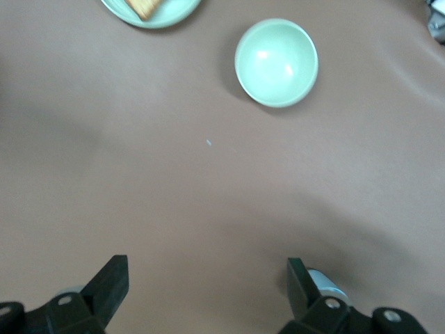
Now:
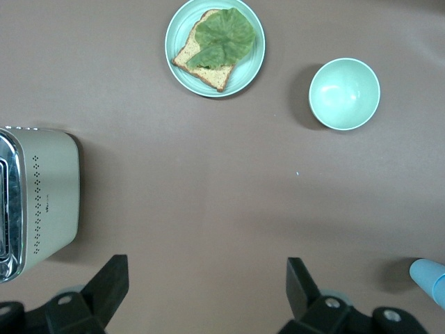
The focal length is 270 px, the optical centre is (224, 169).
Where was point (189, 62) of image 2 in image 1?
out of view
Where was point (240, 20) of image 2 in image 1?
out of view
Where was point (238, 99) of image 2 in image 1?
[165, 39]
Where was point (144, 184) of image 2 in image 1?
[30, 103]
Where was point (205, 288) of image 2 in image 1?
[75, 241]
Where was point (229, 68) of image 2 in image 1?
out of view
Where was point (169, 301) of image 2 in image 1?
[30, 245]
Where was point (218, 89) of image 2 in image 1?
[140, 16]
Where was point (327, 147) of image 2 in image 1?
[249, 122]
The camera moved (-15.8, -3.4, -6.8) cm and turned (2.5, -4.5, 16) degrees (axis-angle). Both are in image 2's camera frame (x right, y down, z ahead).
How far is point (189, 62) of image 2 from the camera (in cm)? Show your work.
Same point in image 1: out of view, so can't triangulate
Depth ≈ 53.2 cm
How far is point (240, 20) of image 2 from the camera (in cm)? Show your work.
Same point in image 1: out of view, so can't triangulate
Depth ≈ 52.3 cm
